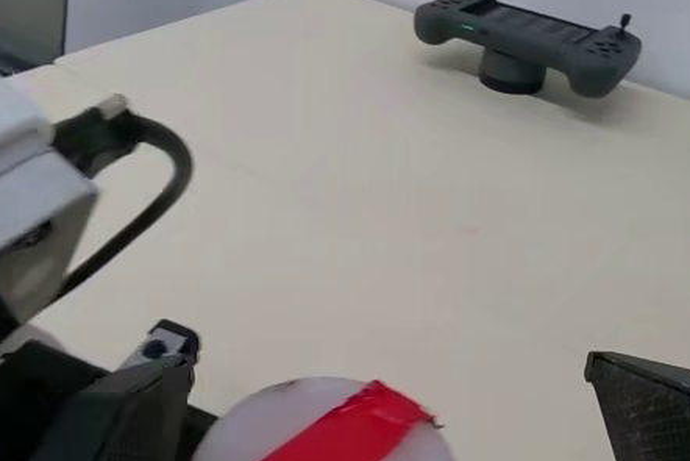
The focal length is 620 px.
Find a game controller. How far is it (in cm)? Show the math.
Position in the image: (526, 42)
Opposite edges: (415, 13), (628, 70)
Size in pixels = √((628 - 415)² + (70 - 13)²) = 220 px
Physical size ≈ 20.2 cm
Depth = focal length · physical size / size in pixels = 620 · 20.2 / 220 = 56.9 cm
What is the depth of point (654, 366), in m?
0.089
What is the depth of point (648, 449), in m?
0.083
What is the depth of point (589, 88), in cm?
51.6
